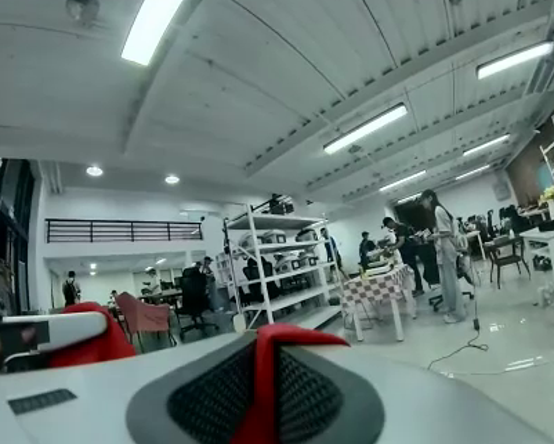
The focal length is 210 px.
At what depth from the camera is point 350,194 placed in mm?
5567

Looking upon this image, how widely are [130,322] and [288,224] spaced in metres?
2.89

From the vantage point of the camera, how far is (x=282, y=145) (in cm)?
302.5

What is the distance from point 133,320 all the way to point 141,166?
209.9 centimetres

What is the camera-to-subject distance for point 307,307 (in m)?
3.95

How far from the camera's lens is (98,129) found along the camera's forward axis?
1.75 m

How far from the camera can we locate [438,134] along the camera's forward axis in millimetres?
3214

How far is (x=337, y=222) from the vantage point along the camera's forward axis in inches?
230.13

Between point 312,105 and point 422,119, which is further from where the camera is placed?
point 422,119

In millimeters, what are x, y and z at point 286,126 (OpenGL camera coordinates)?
(146, 1319, -2742)

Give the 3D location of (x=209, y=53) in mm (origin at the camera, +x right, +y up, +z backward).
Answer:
(-558, 1467, -1461)

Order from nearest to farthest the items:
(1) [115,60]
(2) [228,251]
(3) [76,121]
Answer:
(1) [115,60], (3) [76,121], (2) [228,251]

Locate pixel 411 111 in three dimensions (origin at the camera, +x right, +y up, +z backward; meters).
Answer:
(2.136, 1.743, -2.809)

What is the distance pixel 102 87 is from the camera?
1.35 m

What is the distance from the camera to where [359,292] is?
231.4 cm

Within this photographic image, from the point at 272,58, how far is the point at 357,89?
3.847 feet

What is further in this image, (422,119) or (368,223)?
(368,223)

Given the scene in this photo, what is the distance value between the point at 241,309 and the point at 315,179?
330.2 centimetres

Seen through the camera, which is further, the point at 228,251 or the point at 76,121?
the point at 228,251

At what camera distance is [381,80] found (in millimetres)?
2073

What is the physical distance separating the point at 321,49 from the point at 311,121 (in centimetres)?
106.9

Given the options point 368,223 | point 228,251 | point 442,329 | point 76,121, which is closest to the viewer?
point 76,121

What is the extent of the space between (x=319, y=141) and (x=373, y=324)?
2.94 metres
